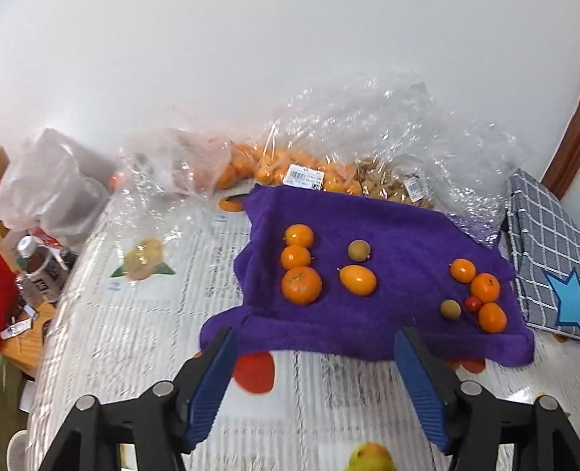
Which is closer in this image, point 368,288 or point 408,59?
point 368,288

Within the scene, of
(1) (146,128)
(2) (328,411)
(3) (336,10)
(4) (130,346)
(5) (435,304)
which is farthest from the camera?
(1) (146,128)

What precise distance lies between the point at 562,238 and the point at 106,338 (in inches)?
28.85

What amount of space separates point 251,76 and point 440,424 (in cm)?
49.7

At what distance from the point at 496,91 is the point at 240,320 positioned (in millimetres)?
598

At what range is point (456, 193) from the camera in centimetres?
38.2

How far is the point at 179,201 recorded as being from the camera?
0.358 metres

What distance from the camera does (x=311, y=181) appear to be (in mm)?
427

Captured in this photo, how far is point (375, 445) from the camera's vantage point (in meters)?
0.198

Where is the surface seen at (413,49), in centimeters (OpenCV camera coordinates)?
(19.9, -32.3, 37.9)

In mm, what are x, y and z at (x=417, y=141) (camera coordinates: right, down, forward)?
(193, -150, 397)

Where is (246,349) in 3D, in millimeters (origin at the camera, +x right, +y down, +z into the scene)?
(-43, 108, 257)

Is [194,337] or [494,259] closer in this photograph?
[194,337]

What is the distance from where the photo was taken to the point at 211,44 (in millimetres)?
380

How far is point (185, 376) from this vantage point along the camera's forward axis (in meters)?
0.078

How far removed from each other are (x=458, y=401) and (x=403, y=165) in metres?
0.400

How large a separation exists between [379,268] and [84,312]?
0.369 metres

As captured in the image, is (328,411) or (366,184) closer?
(328,411)

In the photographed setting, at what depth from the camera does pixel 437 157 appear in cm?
39.0

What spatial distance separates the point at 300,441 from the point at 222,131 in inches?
19.01

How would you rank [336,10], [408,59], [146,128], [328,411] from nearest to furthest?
[328,411]
[336,10]
[408,59]
[146,128]

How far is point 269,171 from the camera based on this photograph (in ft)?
1.448

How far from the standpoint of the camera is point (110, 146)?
0.492 metres
